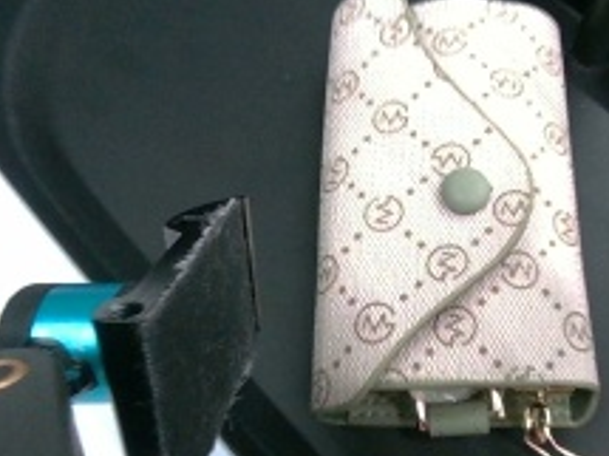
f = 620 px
Can you tell if the surface at (160, 338) is closer to the camera than the surface at (72, 1)?
Answer: yes
I wonder if the surface at (114, 43) is further away from the camera than the surface at (287, 448).
Answer: yes
If you measured from the camera, would the surface at (352, 131) or the surface at (15, 304) be closer?
Answer: surface at (15, 304)
What's the depth of the surface at (460, 151) in this frame? [centimeters] A rough figure will do. Number only.
Answer: 13
What's the 3D distance the surface at (114, 43) to the surface at (15, 304)? [centimeters] A rough figure will do. Number only.
Answer: 13
Between the surface at (352, 131) and the surface at (287, 448), what's the distance? [centimeters] A rough figure will do. Number only.
Answer: 7
